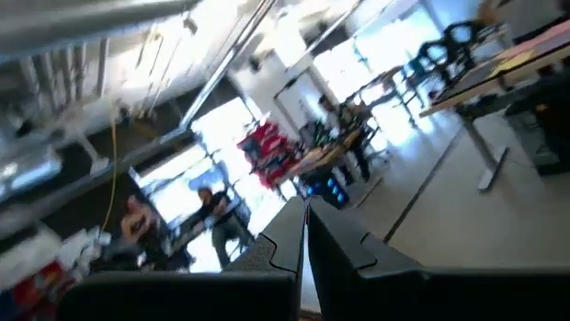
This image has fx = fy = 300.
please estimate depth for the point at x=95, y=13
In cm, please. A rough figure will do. ~224 cm.
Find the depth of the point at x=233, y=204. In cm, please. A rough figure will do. ~426 cm.
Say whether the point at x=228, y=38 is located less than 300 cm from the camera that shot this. No.
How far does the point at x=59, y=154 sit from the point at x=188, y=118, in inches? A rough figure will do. ~78 in.
